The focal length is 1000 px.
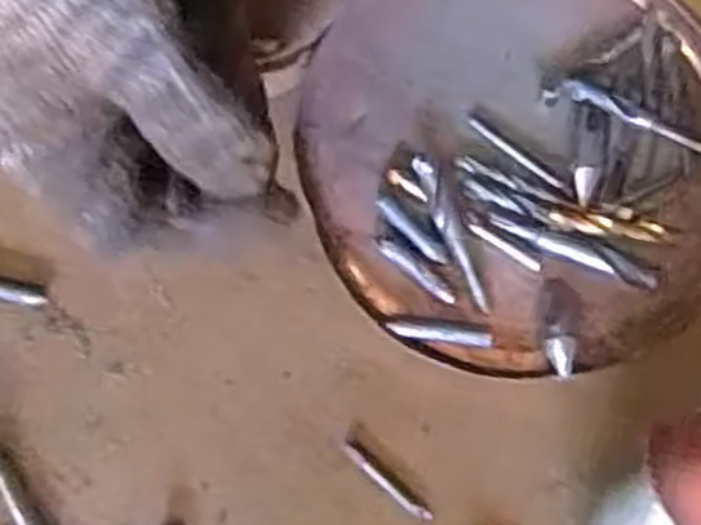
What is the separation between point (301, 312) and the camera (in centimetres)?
44.3

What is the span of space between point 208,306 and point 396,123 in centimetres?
11.8

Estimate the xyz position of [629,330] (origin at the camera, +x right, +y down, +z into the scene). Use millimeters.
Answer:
(124, 31, 439)

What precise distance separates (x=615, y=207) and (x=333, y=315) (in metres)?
0.137

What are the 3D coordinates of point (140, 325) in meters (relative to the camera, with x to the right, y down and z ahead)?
(-0.092, 0.028, 0.445)

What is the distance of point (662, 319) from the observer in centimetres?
43.9

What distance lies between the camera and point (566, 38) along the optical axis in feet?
1.537

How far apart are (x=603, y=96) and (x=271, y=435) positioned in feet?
0.698

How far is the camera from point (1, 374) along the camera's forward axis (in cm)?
44.0

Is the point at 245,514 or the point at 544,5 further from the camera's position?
the point at 544,5

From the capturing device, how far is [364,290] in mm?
441

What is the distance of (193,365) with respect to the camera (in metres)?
0.441

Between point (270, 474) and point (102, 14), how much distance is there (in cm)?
20.8

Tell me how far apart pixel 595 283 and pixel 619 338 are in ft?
0.088

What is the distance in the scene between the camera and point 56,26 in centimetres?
31.9

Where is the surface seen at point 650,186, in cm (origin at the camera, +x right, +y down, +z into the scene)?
(13.8, -3.5, 45.0)

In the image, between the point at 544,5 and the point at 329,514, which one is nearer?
the point at 329,514

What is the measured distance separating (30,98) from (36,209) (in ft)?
0.455

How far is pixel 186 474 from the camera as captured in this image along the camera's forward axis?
0.430 meters

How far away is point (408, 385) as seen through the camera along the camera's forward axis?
1.435ft
